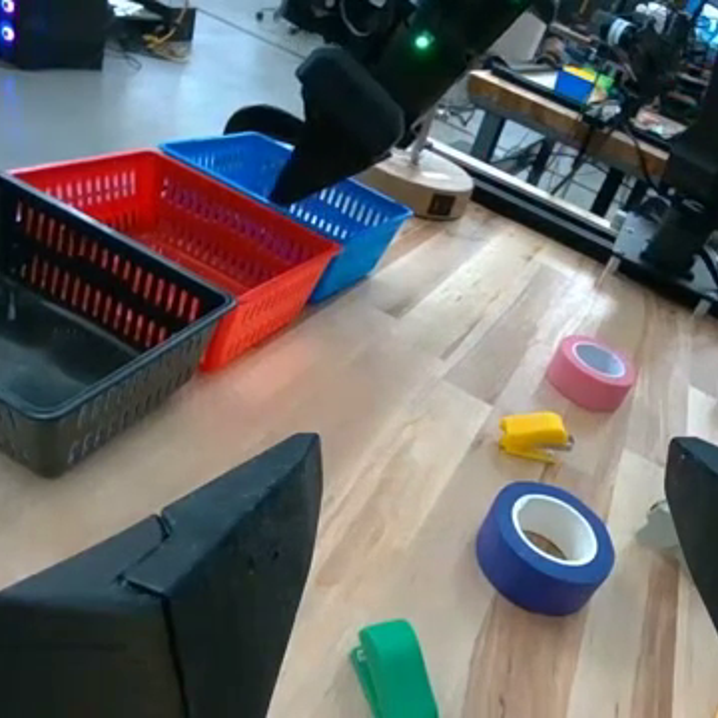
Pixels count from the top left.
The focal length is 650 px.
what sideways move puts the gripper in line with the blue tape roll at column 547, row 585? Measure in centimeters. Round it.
4 centimetres to the right, more or less.
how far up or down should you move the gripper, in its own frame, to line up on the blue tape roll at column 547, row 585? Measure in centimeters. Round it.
A correction of 13 centimetres down.
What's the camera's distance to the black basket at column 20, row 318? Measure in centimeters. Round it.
I'd say 34 centimetres.
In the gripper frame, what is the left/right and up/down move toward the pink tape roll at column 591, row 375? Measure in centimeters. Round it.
Go 10 centimetres to the right and 11 centimetres down.
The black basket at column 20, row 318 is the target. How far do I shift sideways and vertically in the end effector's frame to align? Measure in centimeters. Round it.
To line the gripper up with the black basket at column 20, row 318 in its own frame, it should move 23 centimetres to the left and 4 centimetres down.
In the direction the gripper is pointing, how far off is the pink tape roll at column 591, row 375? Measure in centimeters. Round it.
33 centimetres more.
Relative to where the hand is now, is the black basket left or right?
Confirmed: left.
